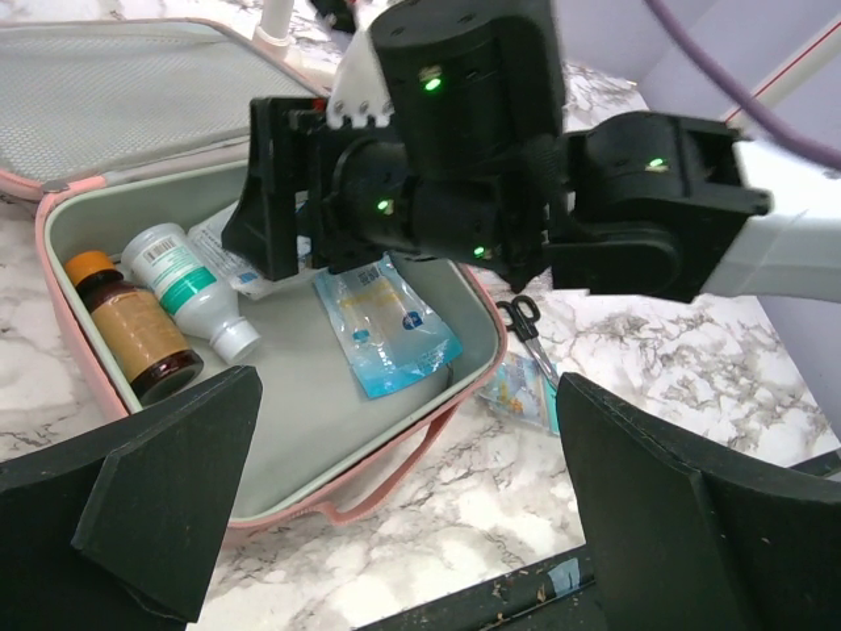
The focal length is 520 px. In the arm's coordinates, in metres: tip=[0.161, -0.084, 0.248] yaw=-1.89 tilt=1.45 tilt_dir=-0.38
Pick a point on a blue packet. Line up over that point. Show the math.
Blue packet: pixel (396, 341)
Going straight down, the gripper lands at: (279, 502)
Gap right in the picture: about 0.084 m
Gap up in the picture: about 0.146 m
Picture right, in the arm's axes = (cos(yaw), sin(yaw)) = (cos(-1.89), sin(-1.89)) = (-0.314, -0.949)
Picture up, in the arm's axes = (-sin(yaw), cos(yaw)) = (0.949, -0.314)
Move = gap right * picture right + gap up * picture up = 0.084 * (-0.314, -0.949) + 0.146 * (0.949, -0.314) = (0.112, -0.126) m
New position = tip + move = (0.161, -0.084) + (0.112, -0.126) = (0.273, -0.210) m
Distance to move = sqrt(0.112^2 + (-0.126)^2) = 0.169 m
Lined up already (within 0.02 m)? 0.169 >= 0.02, so no
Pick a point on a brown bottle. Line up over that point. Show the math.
Brown bottle: pixel (153, 354)
Going straight down, the gripper lands at: (279, 502)
Gap right in the picture: about -0.082 m
Gap up in the picture: about 0.081 m
Picture right, in the arm's axes = (cos(yaw), sin(yaw)) = (cos(-1.89), sin(-1.89)) = (-0.314, -0.949)
Picture up, in the arm's axes = (-sin(yaw), cos(yaw)) = (0.949, -0.314)
Move = gap right * picture right + gap up * picture up = -0.082 * (-0.314, -0.949) + 0.081 * (0.949, -0.314) = (0.103, 0.052) m
New position = tip + move = (0.161, -0.084) + (0.103, 0.052) = (0.264, -0.032) m
Distance to move = sqrt(0.103^2 + 0.052^2) = 0.115 m
Lined up already (within 0.02 m)? 0.115 >= 0.02, so no
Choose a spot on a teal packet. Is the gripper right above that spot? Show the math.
Teal packet: pixel (521, 395)
Going straight down, the gripper lands at: (279, 502)
Gap right in the picture: about 0.212 m
Gap up in the picture: about 0.129 m
Picture right, in the arm's axes = (cos(yaw), sin(yaw)) = (cos(-1.89), sin(-1.89)) = (-0.314, -0.949)
Picture up, in the arm's axes = (-sin(yaw), cos(yaw)) = (0.949, -0.314)
Move = gap right * picture right + gap up * picture up = 0.212 * (-0.314, -0.949) + 0.129 * (0.949, -0.314) = (0.056, -0.242) m
New position = tip + move = (0.161, -0.084) + (0.056, -0.242) = (0.217, -0.326) m
Distance to move = sqrt(0.056^2 + (-0.242)^2) = 0.248 m
Lined up (within 0.02 m)? 0.248 >= 0.02, so no
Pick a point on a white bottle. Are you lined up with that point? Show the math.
White bottle: pixel (200, 301)
Going straight down, the gripper lands at: (279, 502)
Gap right in the picture: about -0.065 m
Gap up in the picture: about 0.126 m
Picture right, in the arm's axes = (cos(yaw), sin(yaw)) = (cos(-1.89), sin(-1.89)) = (-0.314, -0.949)
Picture up, in the arm's axes = (-sin(yaw), cos(yaw)) = (0.949, -0.314)
Move = gap right * picture right + gap up * picture up = -0.065 * (-0.314, -0.949) + 0.126 * (0.949, -0.314) = (0.140, 0.022) m
New position = tip + move = (0.161, -0.084) + (0.140, 0.022) = (0.301, -0.062) m
Distance to move = sqrt(0.140^2 + 0.022^2) = 0.142 m
Lined up (within 0.02 m)? 0.142 >= 0.02, so no
